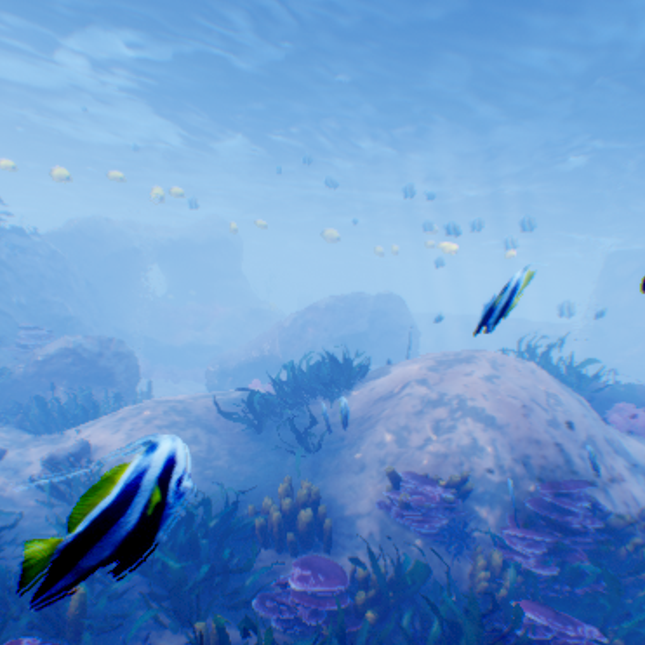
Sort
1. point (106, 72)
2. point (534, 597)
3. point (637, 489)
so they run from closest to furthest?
point (534, 597), point (637, 489), point (106, 72)

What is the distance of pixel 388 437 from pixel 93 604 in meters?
5.34

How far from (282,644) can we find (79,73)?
80.4 feet

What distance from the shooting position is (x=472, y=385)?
33.4 feet

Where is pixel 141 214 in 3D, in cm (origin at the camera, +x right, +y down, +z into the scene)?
(-1855, -1057, 5755)

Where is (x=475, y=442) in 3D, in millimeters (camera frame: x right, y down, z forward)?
(2470, 2005, 9069)

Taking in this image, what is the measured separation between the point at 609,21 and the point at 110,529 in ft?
62.6

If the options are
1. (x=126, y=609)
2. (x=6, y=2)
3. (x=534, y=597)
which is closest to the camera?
(x=126, y=609)

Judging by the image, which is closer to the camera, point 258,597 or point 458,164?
point 258,597

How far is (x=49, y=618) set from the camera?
5426 millimetres

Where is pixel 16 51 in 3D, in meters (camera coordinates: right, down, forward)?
(-11.82, -10.22, 22.29)

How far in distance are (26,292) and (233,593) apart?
18.3 m

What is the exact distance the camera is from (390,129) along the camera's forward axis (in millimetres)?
25984

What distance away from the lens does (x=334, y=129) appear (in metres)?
26.8

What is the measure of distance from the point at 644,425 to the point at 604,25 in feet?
35.1

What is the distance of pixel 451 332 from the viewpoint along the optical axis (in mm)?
39004

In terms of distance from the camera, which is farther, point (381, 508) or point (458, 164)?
point (458, 164)

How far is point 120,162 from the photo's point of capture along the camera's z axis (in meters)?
37.4

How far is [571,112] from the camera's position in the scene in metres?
22.2

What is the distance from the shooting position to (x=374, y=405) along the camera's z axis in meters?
10.7

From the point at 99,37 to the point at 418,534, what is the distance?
2009cm

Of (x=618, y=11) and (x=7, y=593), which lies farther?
(x=618, y=11)

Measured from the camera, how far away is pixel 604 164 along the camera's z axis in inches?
1072
